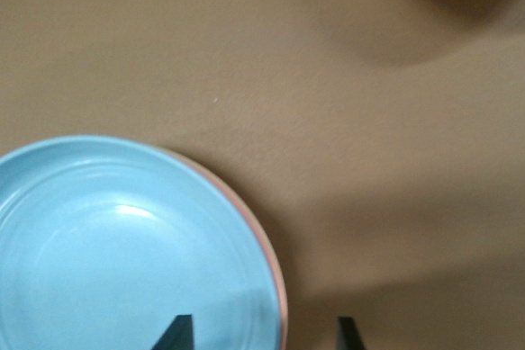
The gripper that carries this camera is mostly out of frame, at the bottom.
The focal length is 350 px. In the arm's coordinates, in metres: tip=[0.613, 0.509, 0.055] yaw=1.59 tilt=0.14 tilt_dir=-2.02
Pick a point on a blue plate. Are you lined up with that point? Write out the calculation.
Blue plate: at (124, 238)
Spot straight below the gripper: (278, 308)
Offset right in the image ≈ -0.100 m
Offset up in the image ≈ 0.037 m
Image right, in the arm's axes = (cos(yaw), sin(yaw)) = (cos(1.59), sin(1.59)) = (-0.019, 1.000)
Image up, in the arm's axes = (-sin(yaw), cos(yaw)) = (-1.000, -0.019)
Move = offset right × image right + offset up × image up = -0.100 × (-0.019, 1.000) + 0.037 × (-1.000, -0.019) = (-0.035, -0.101) m
Target = tip + move = (0.613, 0.509) + (-0.035, -0.101) = (0.578, 0.408) m
Distance to move = √((-0.035)² + (-0.101)²) = 0.107 m
Lined up (within 0.02 m)? 0.107 ≥ 0.02, so no
